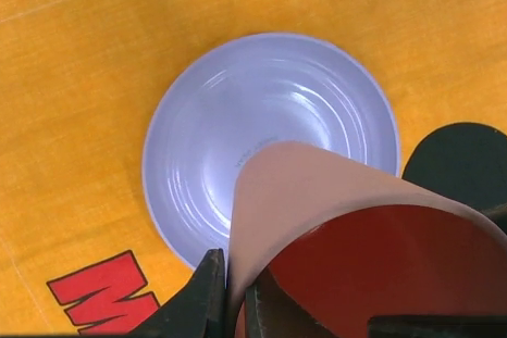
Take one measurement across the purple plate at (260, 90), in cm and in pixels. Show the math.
True size ~ 18.7 cm
Edge pixels: (144, 185), (374, 80)
Apparent size = sqrt((374 - 144)**2 + (185 - 80)**2) = 253 px
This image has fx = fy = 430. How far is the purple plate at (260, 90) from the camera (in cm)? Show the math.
Depth = focal length * true size / apparent size = 430 * 18.7 / 253 = 31.8 cm
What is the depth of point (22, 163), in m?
0.32
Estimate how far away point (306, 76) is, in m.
0.32
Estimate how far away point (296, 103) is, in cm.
33.1
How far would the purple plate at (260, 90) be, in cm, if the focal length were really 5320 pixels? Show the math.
Depth = focal length * true size / apparent size = 5320 * 18.7 / 253 = 393.2 cm
